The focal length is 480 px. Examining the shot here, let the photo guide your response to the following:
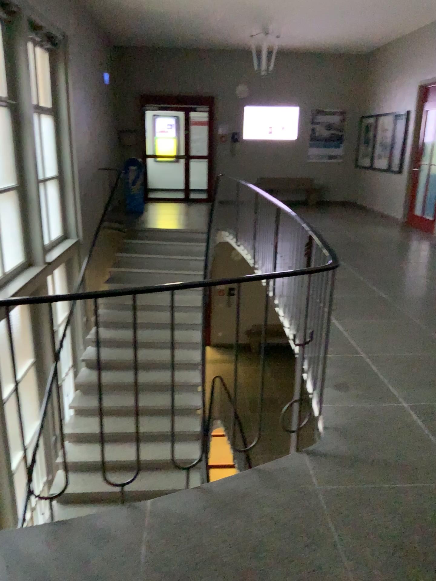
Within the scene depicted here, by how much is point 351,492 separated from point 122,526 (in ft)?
3.14

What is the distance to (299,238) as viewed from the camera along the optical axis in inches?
161

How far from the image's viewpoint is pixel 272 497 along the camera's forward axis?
202cm

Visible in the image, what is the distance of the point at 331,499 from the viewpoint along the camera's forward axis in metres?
2.02

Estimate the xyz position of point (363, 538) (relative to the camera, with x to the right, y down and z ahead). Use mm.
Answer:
(551, 957, 1822)

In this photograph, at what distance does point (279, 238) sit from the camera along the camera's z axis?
425 cm

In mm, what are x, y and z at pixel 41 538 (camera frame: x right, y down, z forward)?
(-647, 932, 1775)

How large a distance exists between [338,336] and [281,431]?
151 cm

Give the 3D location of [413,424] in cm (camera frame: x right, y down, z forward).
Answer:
(104, 75, 257)

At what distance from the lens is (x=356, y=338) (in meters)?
3.71

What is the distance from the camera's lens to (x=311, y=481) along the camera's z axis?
212 centimetres

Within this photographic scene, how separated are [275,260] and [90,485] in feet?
9.12

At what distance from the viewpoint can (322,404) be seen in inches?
108

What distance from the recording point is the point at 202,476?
2127 mm

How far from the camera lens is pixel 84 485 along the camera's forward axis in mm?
1936

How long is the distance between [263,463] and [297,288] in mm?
2154
